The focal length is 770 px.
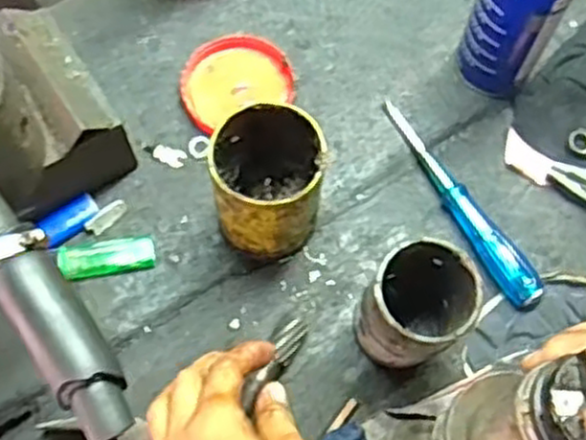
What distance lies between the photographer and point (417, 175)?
625mm

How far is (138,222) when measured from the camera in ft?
1.962

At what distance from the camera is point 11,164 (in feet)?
1.334

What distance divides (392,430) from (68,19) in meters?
0.433

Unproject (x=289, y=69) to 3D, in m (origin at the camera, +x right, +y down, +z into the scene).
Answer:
(-0.002, -0.126, 0.646)

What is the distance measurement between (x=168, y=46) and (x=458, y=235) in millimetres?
293

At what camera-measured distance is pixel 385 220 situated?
608 millimetres

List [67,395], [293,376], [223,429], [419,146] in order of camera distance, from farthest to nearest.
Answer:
[419,146]
[293,376]
[223,429]
[67,395]

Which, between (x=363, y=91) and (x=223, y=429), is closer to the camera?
(x=223, y=429)

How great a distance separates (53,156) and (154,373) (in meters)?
0.173

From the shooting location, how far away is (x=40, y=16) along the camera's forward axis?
1.867 feet

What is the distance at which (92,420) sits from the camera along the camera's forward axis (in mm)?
318

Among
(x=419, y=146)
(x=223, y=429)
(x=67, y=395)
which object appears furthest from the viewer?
(x=419, y=146)

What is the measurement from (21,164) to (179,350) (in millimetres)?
209

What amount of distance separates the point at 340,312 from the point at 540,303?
0.153 m

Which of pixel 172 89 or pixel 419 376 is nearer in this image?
pixel 419 376

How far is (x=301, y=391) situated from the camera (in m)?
0.560

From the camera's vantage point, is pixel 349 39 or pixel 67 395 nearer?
pixel 67 395

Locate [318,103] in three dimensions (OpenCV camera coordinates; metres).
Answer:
(0.022, -0.098, 0.646)

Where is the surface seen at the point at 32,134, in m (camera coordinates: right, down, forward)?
(-0.144, -0.047, 0.431)

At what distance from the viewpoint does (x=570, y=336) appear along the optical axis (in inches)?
12.98

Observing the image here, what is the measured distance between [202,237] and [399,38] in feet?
0.814

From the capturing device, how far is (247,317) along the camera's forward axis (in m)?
0.576
